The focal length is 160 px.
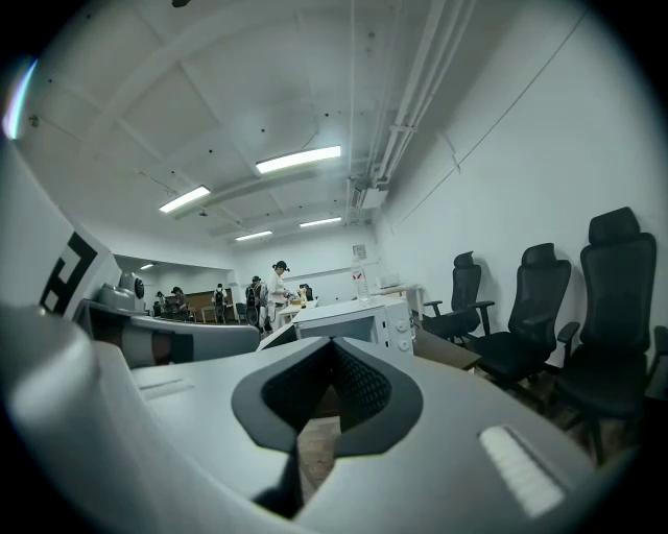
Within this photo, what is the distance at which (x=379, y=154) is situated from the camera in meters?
2.690

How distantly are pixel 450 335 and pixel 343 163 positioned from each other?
11.335ft

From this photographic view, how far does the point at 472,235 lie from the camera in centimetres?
148.3

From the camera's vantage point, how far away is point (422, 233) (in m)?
2.613

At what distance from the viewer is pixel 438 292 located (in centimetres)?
231.2

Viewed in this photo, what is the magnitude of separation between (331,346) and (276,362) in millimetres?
40

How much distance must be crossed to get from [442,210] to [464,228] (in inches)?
20.00

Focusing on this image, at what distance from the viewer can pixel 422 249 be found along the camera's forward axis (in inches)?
106.25

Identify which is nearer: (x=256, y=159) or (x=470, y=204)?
(x=470, y=204)

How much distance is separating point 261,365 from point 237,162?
3.650m

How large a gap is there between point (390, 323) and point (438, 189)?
2297 mm

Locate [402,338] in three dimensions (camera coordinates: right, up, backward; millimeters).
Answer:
(255, -279, -529)

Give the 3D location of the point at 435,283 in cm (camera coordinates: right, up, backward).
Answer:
(172.1, -33.0, -239.4)

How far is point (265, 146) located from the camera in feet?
7.631

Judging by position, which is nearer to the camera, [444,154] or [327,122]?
[444,154]

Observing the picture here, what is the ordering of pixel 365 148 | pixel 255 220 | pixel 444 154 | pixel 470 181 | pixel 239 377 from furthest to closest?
pixel 255 220 > pixel 365 148 > pixel 444 154 > pixel 470 181 > pixel 239 377

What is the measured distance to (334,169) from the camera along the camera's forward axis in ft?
10.301

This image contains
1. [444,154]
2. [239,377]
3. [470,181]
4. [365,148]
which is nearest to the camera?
[239,377]

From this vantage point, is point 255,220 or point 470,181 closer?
point 470,181

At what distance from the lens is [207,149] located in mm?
1943

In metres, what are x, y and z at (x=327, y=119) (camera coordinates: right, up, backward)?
(-0.109, 2.327, -2.019)

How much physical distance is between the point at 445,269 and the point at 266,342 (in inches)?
100.60

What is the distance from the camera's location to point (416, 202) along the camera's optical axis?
2577 millimetres
